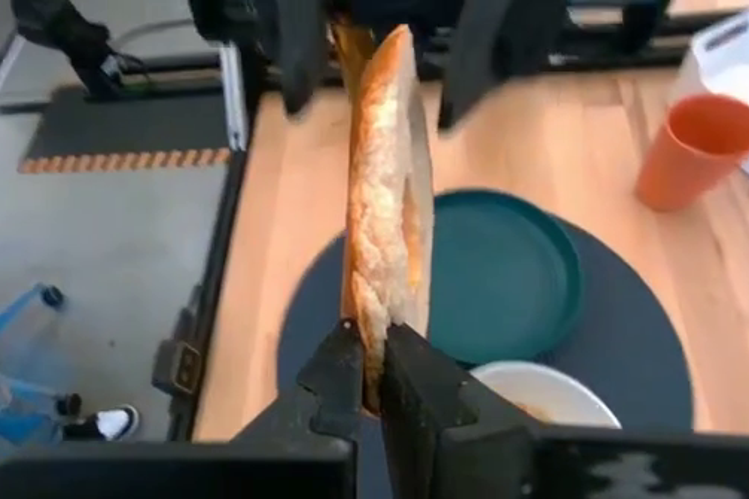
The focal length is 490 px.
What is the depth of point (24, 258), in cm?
170.1
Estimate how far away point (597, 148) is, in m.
0.572
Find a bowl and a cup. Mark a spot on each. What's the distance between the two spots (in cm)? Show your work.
Bowl: at (532, 386), depth ≈ 41.0 cm
Cup: at (711, 134), depth ≈ 47.3 cm
Offset in the image plane ≈ 31.0 cm
Depth offset = 47.3 − 41.0 = 6.3 cm
Straight-line distance = √(offset in the image plane² + depth offset²) = √(31.0² + 6.3²) = 31.6 cm
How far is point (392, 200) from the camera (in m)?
0.111
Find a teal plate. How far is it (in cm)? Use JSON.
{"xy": [507, 261], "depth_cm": 50.6}
